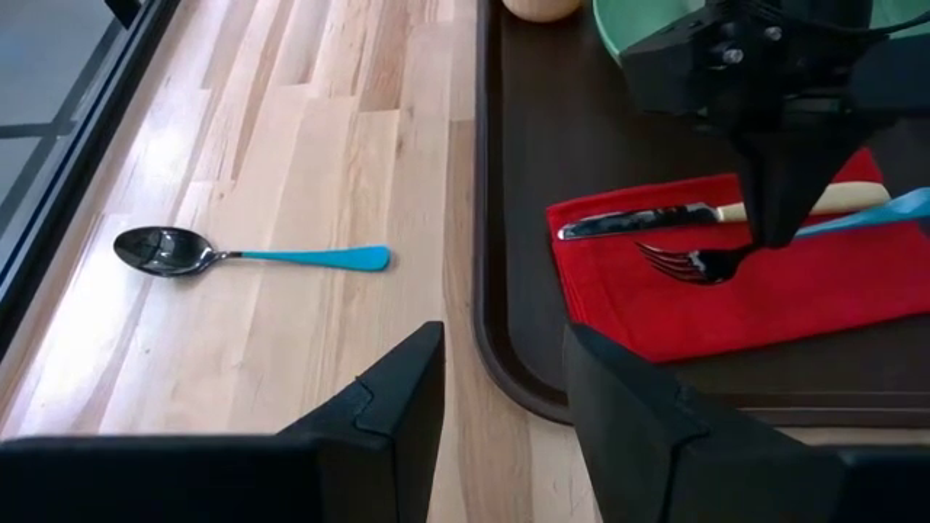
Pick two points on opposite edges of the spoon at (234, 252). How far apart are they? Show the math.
Actual size ≈ 19.5 cm
Edges: (115, 252), (388, 252)
Size in the image = 388 − 115 = 273 px
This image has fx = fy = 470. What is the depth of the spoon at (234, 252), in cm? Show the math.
Depth = focal length × actual size ÷ size in the image = 470 × 19.5 ÷ 273 = 33.6 cm
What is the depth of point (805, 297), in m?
0.282
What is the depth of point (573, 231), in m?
0.312
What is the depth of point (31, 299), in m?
0.350
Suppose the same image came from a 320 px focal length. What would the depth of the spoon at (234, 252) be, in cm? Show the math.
Depth = focal length × actual size ÷ size in the image = 320 × 19.5 ÷ 273 = 22.9 cm
